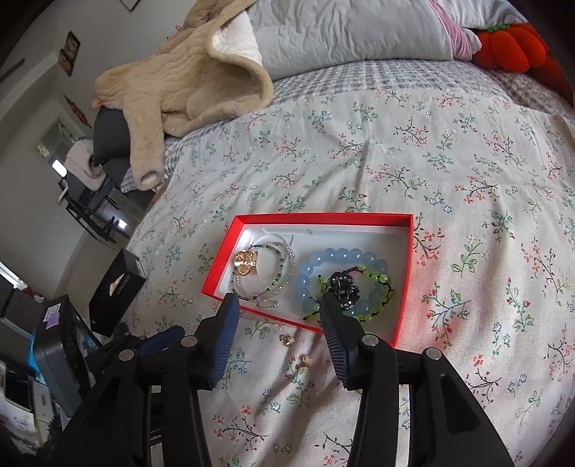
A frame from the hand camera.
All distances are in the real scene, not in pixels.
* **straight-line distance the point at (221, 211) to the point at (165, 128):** 80.2cm
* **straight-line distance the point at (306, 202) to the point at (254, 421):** 25.4cm
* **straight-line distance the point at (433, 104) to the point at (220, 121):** 51.6cm
